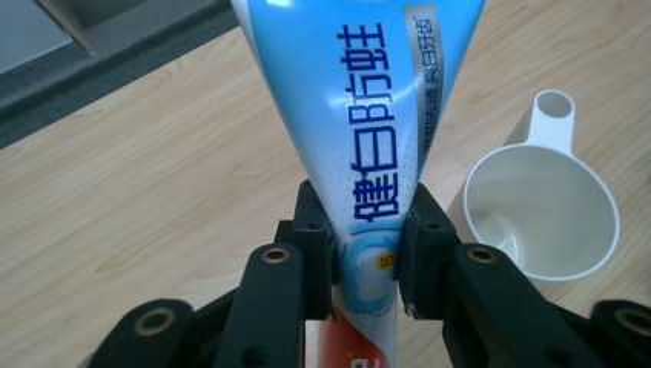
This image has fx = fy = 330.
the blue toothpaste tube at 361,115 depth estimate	8 centimetres
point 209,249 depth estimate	28 centimetres
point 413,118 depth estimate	8 centimetres
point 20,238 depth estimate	30 centimetres
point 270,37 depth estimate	7 centimetres
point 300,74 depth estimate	7 centimetres
